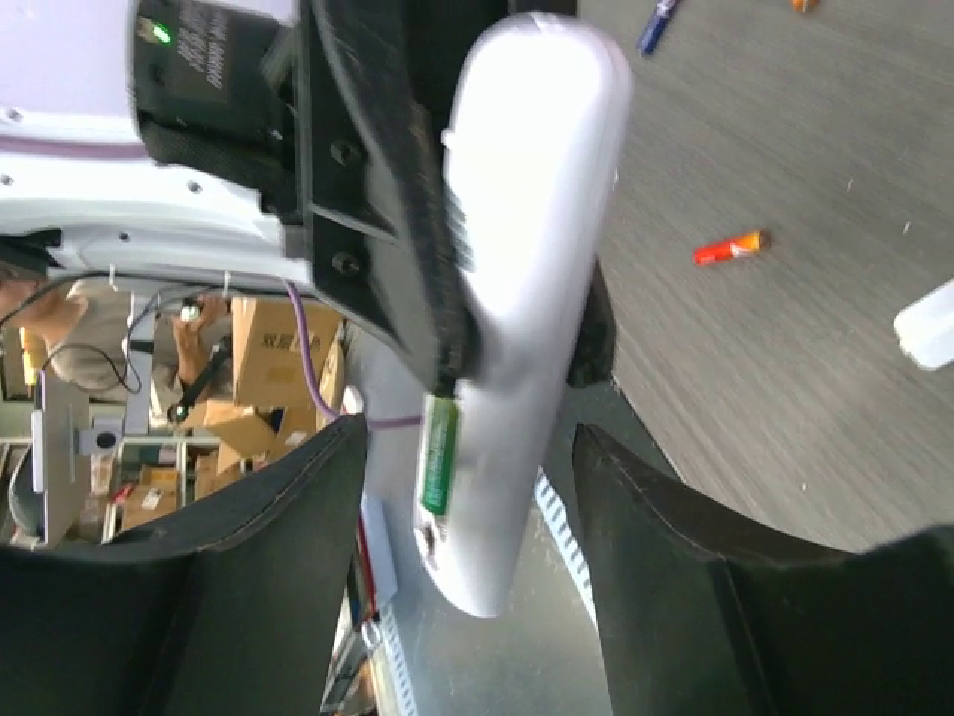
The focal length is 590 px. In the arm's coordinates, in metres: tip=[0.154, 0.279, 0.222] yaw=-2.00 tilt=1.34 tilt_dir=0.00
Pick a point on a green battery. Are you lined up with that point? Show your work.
Green battery: pixel (441, 416)
Where the gripper would land if it went straight down: (468, 428)
Offset right in the image ≈ 0.011 m (measured in the arm's xy plane; from this camera angle, the point appears left of the landing spot)
Offset up in the image ≈ 0.001 m
Image right, in the arm's axes = (cos(yaw), sin(yaw)) = (cos(-2.00), sin(-2.00)) = (-0.416, -0.909)
Image up, in the arm's axes = (-sin(yaw), cos(yaw)) = (0.909, -0.416)
Move = offset right × image right + offset up × image up = 0.011 × (-0.416, -0.909) + 0.001 × (0.909, -0.416) = (-0.004, -0.010) m
New position = tip + move = (0.154, 0.279) + (-0.004, -0.010) = (0.150, 0.269) m
Length of the move = √((-0.004)² + (-0.010)²) = 0.011 m
Lined up (within 0.02 m)? 0.011 < 0.02, so yes
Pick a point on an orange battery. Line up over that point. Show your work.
Orange battery: pixel (743, 245)
Where the gripper would land if it went straight down: (468, 428)
Offset right in the image ≈ -0.049 m (measured in the arm's xy plane; from this camera angle, the point appears right of the landing spot)
Offset up in the image ≈ 0.109 m
Image right, in the arm's axes = (cos(yaw), sin(yaw)) = (cos(-2.00), sin(-2.00)) = (-0.416, -0.909)
Image up, in the arm's axes = (-sin(yaw), cos(yaw)) = (0.909, -0.416)
Move = offset right × image right + offset up × image up = -0.049 × (-0.416, -0.909) + 0.109 × (0.909, -0.416) = (0.119, -0.001) m
New position = tip + move = (0.154, 0.279) + (0.119, -0.001) = (0.273, 0.278) m
Length of the move = √(0.119² + (-0.001)²) = 0.119 m
Already lined up (within 0.02 m)? 0.119 ≥ 0.02, so no
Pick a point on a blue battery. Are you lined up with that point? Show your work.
Blue battery: pixel (647, 41)
Where the gripper would land if it went straight down: (468, 428)
Offset right in the image ≈ -0.099 m (measured in the arm's xy plane; from this camera angle, the point appears right of the landing spot)
Offset up in the image ≈ 0.270 m
Image right, in the arm's axes = (cos(yaw), sin(yaw)) = (cos(-2.00), sin(-2.00)) = (-0.416, -0.909)
Image up, in the arm's axes = (-sin(yaw), cos(yaw)) = (0.909, -0.416)
Move = offset right × image right + offset up × image up = -0.099 × (-0.416, -0.909) + 0.270 × (0.909, -0.416) = (0.287, -0.022) m
New position = tip + move = (0.154, 0.279) + (0.287, -0.022) = (0.441, 0.257) m
Length of the move = √(0.287² + (-0.022)²) = 0.288 m
Lined up (within 0.02 m)? 0.288 ≥ 0.02, so no
